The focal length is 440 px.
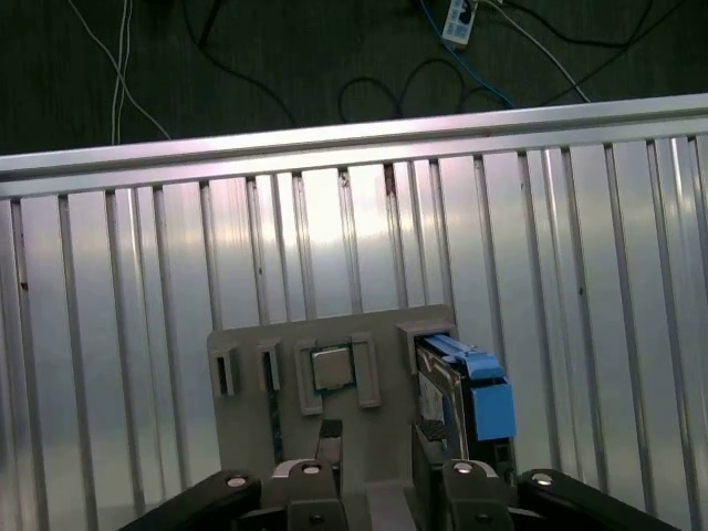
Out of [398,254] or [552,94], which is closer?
[398,254]

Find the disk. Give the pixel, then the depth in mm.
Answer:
(469, 393), 222 mm

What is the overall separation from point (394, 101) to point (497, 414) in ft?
3.795

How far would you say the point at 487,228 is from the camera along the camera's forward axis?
389mm

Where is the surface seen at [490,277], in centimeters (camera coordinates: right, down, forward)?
(12.3, 0.6, 38.7)

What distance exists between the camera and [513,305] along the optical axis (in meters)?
0.384

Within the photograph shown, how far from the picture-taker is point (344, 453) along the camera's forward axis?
0.365 metres

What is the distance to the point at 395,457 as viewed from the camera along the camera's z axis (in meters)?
0.367

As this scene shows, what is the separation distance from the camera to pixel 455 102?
48.97 inches

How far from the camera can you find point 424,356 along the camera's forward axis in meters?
0.311

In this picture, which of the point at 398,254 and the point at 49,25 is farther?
the point at 49,25

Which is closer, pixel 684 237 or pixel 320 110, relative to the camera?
pixel 684 237

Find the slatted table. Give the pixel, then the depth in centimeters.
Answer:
[110, 331], 37.0 centimeters

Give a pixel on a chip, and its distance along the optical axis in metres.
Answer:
(329, 367), 0.357 metres

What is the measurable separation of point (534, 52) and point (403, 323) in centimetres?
122.2

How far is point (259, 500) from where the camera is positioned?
0.106 meters

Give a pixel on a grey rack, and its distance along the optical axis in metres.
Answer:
[249, 443], 0.362 metres

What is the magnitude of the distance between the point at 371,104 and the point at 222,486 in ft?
4.080

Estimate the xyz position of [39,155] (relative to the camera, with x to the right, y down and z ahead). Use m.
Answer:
(-0.265, -0.098, 0.368)

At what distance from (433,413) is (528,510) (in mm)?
195

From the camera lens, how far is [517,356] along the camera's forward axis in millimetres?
382
